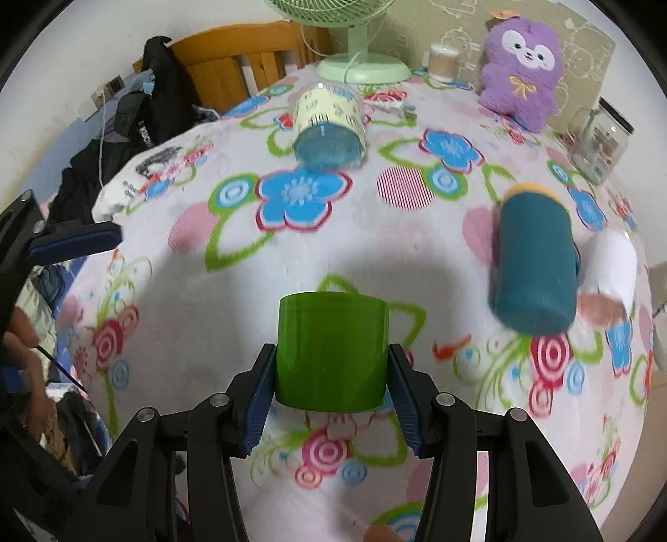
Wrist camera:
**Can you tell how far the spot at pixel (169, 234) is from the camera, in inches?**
8.3 in

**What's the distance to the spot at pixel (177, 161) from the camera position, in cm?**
26.4 cm

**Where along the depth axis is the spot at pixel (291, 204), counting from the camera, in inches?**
8.3 in

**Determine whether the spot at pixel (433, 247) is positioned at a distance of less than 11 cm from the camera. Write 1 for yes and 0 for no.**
0

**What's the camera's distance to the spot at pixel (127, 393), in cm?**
14.9 cm

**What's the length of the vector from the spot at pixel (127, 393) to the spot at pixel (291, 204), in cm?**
21.8 cm

